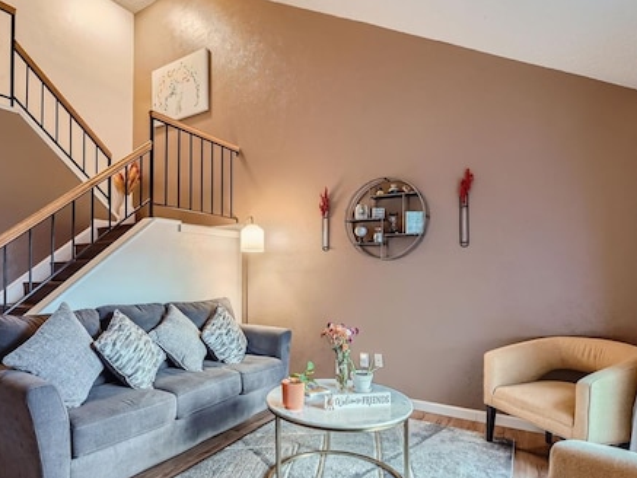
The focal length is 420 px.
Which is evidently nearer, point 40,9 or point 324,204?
point 324,204

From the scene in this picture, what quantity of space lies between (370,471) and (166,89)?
4.95m

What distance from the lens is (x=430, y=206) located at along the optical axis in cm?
363

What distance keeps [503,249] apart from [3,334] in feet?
11.2

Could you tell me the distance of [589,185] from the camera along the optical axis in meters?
3.11

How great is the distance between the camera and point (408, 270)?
3.68m

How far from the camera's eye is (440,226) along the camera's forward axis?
3581mm

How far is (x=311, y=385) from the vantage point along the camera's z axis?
2.59 metres

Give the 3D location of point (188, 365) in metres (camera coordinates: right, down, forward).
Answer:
(-0.95, 0.92, 2.97)

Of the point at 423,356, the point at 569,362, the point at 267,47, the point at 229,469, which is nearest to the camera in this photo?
the point at 229,469

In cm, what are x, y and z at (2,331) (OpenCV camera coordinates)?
(-178, 52, 222)

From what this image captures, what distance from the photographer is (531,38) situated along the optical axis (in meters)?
2.82

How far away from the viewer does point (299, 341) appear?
4183 millimetres

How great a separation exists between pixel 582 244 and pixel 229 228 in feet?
10.0

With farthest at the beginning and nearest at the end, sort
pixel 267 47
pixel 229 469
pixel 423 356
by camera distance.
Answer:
pixel 267 47 → pixel 423 356 → pixel 229 469

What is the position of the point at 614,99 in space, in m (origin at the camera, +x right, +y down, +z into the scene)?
(1.96, -0.92, 3.06)

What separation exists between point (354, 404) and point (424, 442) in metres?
0.99

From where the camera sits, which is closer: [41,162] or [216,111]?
[41,162]

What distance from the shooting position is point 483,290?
134 inches

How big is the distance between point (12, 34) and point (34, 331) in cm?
283

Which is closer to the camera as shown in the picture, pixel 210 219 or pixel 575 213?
pixel 575 213

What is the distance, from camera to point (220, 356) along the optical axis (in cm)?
327

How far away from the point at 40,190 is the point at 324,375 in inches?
127
